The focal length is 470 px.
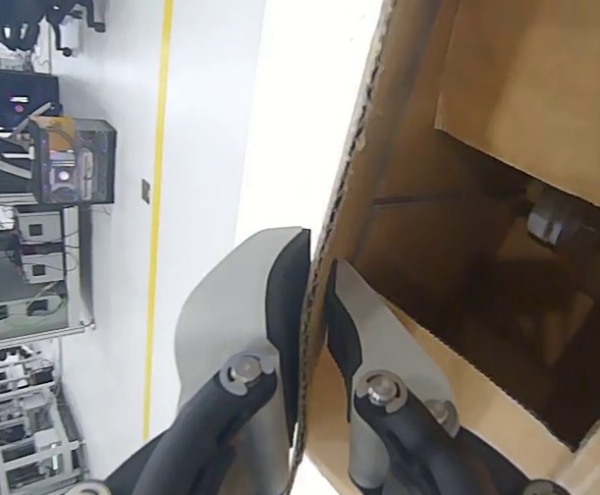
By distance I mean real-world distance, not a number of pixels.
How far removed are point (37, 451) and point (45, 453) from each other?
200mm

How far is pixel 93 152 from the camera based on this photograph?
2.668 metres

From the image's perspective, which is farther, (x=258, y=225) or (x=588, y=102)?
(x=258, y=225)

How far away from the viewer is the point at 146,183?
2391 mm

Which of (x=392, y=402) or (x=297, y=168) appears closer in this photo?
(x=392, y=402)

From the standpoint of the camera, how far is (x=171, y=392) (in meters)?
2.505

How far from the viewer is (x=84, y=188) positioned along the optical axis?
8.947 ft

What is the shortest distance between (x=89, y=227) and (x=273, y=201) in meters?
3.053

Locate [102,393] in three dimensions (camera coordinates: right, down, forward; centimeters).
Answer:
(-151.2, 111.6, 357.1)

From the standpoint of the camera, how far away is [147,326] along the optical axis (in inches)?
104.22

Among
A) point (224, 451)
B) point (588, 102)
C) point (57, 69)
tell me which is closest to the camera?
point (224, 451)

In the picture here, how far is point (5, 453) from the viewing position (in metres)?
4.277

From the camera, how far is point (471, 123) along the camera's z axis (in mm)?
193

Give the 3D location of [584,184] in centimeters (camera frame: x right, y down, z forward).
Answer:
(10.2, -2.3, 16.2)

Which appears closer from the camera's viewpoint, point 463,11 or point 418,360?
point 418,360

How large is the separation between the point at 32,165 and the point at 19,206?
20.94 inches

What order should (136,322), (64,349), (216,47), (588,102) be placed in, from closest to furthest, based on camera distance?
(588,102)
(216,47)
(136,322)
(64,349)

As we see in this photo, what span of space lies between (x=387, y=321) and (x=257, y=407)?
0.040 m

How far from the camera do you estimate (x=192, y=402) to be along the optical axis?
0.087m

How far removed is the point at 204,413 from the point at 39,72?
4.414 meters

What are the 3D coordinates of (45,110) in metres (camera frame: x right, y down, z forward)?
(-1.858, -1.000, 3.485)

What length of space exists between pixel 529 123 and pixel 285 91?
0.379 metres

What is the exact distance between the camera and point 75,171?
2668mm
